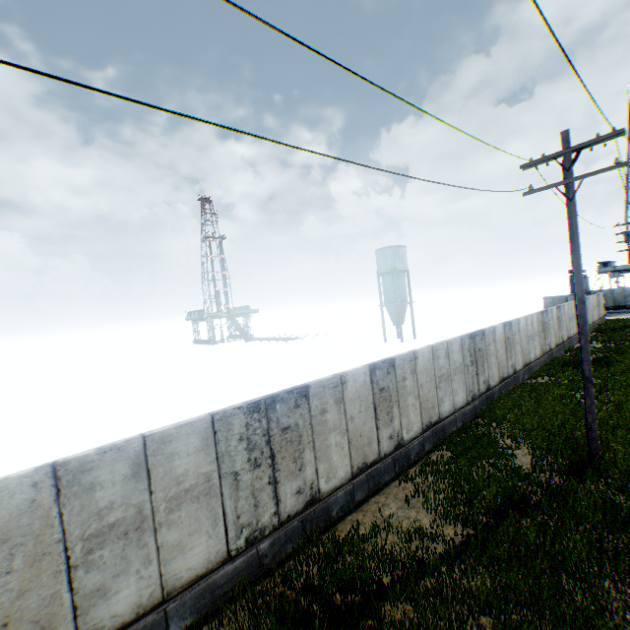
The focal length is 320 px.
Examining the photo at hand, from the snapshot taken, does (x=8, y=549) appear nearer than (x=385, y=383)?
Yes

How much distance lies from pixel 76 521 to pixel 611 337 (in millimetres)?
36245

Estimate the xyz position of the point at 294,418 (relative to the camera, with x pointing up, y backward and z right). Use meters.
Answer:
(-2.50, -7.57, -0.48)

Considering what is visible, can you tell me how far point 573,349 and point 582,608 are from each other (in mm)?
25667

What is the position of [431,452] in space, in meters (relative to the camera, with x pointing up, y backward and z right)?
(-4.95, -11.34, 4.20)

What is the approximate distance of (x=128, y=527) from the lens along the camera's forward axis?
525 cm

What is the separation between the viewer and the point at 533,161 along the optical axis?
9.60m

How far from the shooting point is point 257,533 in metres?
6.76

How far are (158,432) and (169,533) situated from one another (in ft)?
5.97

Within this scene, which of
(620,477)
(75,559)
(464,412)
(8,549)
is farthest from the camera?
(464,412)

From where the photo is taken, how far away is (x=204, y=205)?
7706 centimetres

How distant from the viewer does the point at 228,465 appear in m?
6.43

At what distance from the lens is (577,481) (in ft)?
27.3

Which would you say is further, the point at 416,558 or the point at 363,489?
the point at 363,489

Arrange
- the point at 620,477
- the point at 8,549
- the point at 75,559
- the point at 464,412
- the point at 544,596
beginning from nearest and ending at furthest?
the point at 8,549 → the point at 75,559 → the point at 544,596 → the point at 620,477 → the point at 464,412

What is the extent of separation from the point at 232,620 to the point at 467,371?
11709mm

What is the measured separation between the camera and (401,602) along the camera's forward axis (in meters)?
5.89

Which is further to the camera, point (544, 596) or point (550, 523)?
point (550, 523)

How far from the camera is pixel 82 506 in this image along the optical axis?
4.87 m

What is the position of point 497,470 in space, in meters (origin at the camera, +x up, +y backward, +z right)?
(-4.77, -9.69, 5.62)

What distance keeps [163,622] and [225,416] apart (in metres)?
3.49

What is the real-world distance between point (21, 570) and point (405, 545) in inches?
270

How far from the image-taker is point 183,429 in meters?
5.90
